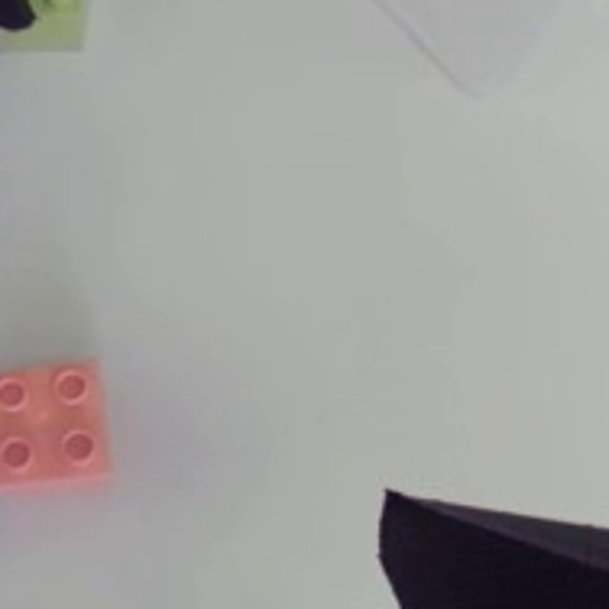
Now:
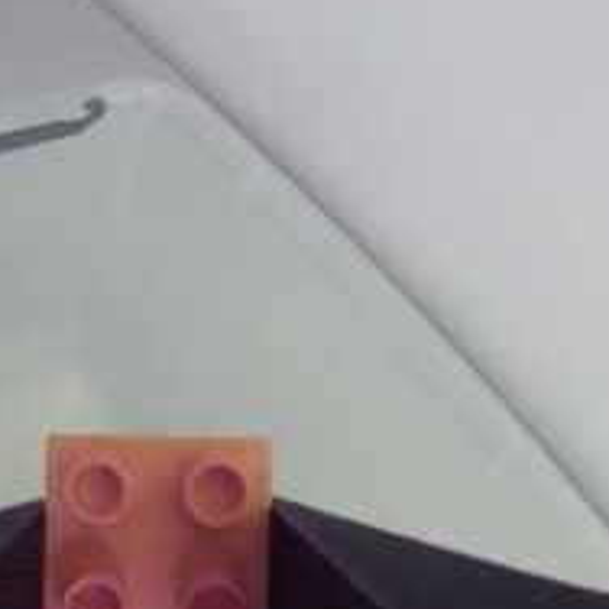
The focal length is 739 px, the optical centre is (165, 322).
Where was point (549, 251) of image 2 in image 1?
out of view
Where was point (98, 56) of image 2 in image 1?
out of view
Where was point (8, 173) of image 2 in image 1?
out of view
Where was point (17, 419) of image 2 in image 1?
out of view
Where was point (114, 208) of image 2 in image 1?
out of view
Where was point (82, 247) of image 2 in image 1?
out of view
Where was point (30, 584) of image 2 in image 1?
on the gripper
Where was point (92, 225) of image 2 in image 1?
out of view
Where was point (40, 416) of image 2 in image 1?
out of view
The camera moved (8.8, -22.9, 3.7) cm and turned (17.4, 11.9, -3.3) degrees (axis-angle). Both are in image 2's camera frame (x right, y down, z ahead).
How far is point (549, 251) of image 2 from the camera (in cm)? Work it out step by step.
In image 1: out of view, so can't triangulate
Depth by eye: about 43.7 cm
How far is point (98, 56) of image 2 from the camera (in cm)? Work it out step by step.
In image 1: out of view, so can't triangulate
Depth by eye: about 64.6 cm
